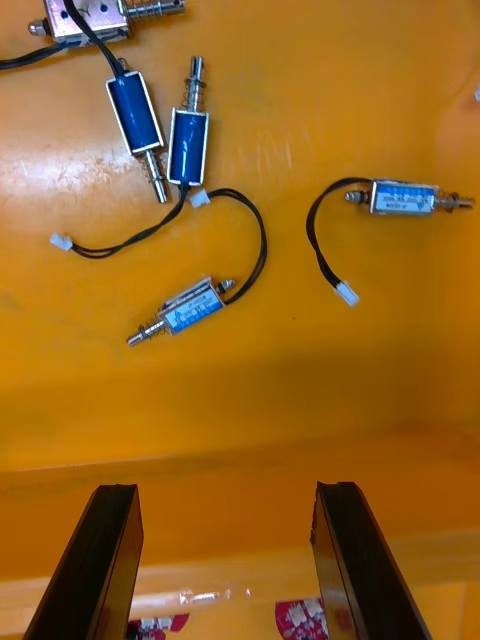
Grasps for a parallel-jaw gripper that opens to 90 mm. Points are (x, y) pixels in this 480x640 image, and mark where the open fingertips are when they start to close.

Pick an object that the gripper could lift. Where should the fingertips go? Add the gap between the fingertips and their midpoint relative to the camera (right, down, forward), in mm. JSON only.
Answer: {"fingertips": [[160, 279], [198, 340]], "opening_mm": 36, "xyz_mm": [-25, 0, 196]}

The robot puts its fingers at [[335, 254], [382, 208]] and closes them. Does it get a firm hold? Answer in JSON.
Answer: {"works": false, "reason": "misses"}

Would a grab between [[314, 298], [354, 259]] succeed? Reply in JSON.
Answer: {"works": true}

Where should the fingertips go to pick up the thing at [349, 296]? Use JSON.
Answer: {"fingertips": [[312, 298], [355, 258]]}

